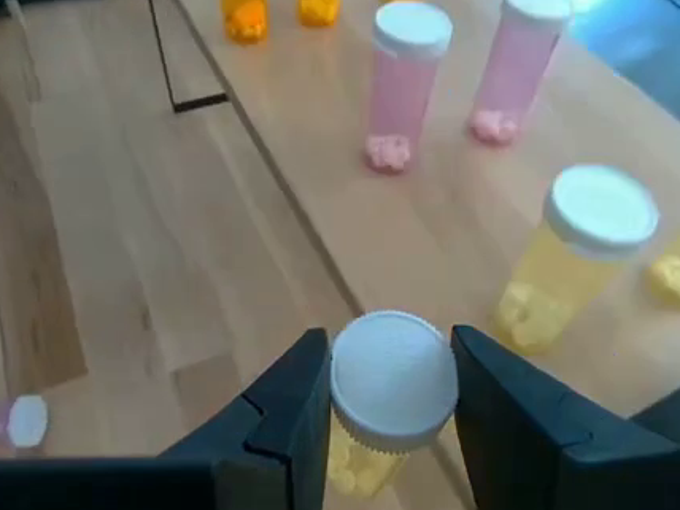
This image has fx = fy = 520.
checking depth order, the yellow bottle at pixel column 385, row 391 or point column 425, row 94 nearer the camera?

Looks like the yellow bottle at pixel column 385, row 391.

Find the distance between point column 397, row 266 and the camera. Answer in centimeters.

The camera is 18.8 centimeters from point column 397, row 266.

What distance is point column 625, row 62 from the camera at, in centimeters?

Estimated at 213.6 centimeters.

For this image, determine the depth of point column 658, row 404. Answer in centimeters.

Its depth is about 16.3 centimeters.

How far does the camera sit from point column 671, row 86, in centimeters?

Close to 204.7 centimeters.

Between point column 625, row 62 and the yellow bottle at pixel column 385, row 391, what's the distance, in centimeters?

They're about 250.5 centimeters apart.

